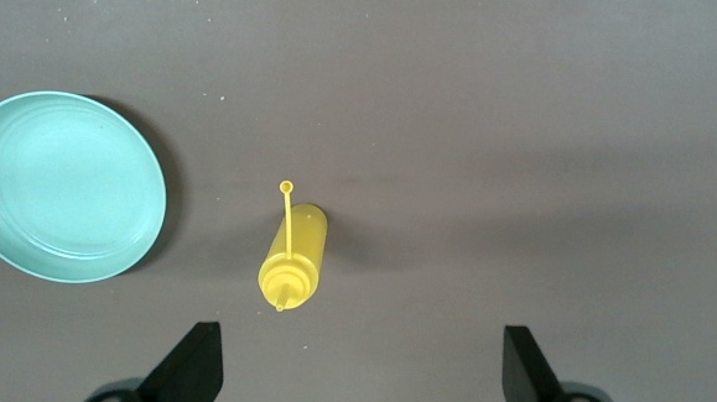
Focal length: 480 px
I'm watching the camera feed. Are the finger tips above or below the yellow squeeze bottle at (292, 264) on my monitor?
The finger tips appear below the yellow squeeze bottle at (292, 264) in the 2D image.
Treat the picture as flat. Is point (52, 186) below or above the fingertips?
Point (52, 186) appears above the fingertips in the picture.
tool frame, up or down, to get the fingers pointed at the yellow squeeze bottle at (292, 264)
Shift down.
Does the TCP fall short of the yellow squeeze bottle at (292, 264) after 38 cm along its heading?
no
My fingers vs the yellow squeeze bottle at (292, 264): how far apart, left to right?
Maybe 7.1 cm left.
